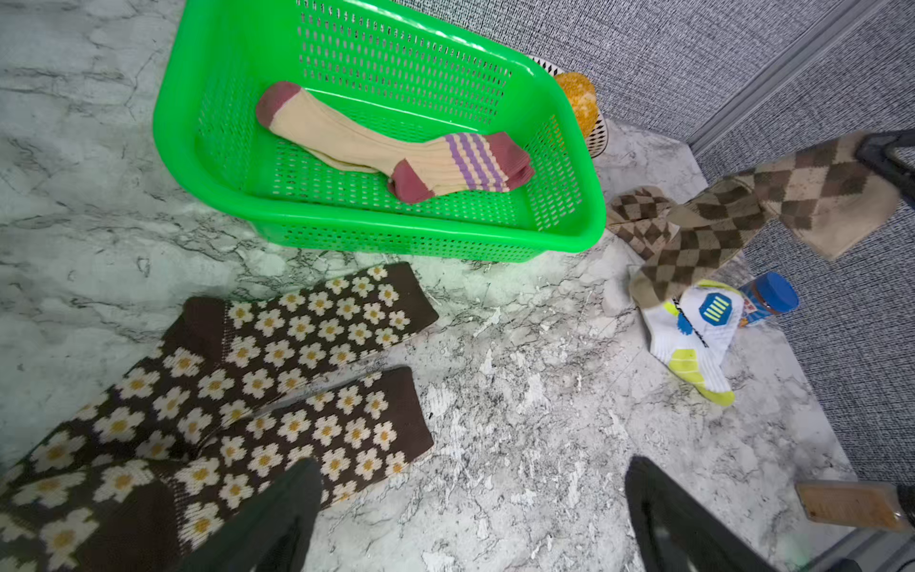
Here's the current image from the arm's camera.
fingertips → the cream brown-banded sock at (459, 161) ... 13.9 in
